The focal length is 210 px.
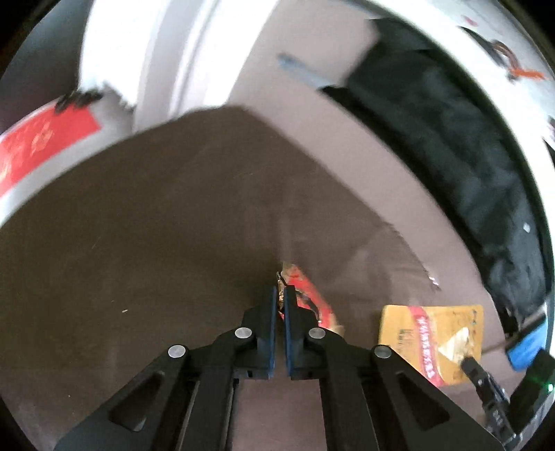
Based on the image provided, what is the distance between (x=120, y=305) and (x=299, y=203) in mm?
219

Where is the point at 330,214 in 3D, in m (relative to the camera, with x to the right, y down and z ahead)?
(0.069, -0.027, 0.278)

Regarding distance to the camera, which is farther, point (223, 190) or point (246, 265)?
point (223, 190)

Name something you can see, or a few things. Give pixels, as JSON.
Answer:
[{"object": "red wrapper", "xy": [308, 298]}]

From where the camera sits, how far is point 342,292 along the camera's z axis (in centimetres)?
21.7

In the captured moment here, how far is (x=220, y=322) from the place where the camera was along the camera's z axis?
146 millimetres

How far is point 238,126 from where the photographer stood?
0.978 ft

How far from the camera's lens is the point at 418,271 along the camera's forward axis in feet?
1.071

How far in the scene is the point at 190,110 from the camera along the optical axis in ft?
0.958

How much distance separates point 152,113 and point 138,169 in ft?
0.750

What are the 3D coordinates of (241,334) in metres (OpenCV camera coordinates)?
(-0.014, 0.039, 0.076)

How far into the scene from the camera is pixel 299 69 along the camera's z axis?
274mm

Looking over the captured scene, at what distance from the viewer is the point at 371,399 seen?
5.2cm

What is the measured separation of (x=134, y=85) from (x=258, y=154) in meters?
0.988

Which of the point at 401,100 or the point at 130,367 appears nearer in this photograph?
the point at 130,367

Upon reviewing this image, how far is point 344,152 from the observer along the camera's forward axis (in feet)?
1.063

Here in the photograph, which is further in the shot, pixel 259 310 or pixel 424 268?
pixel 424 268

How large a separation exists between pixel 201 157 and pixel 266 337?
0.216m
